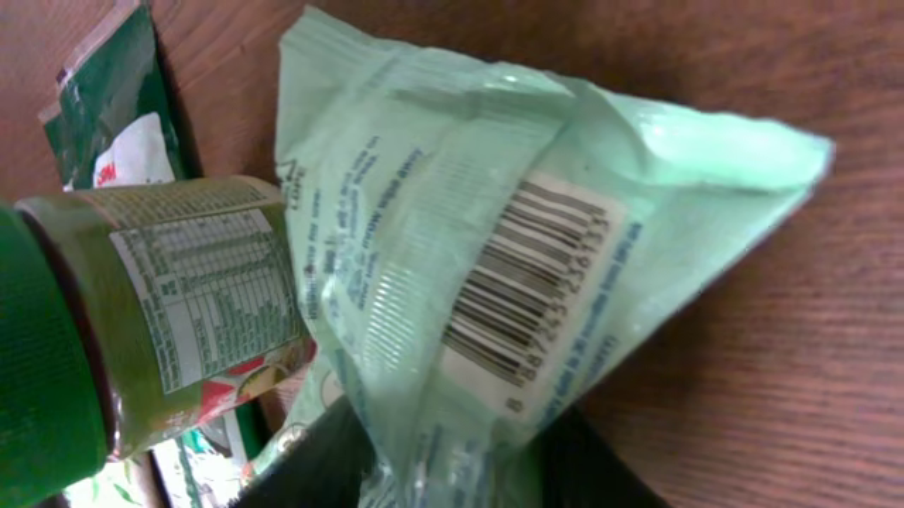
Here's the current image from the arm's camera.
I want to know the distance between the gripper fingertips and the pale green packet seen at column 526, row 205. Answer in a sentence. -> The separation between the fingertips and the pale green packet seen at column 526, row 205 measures 5.1 cm.
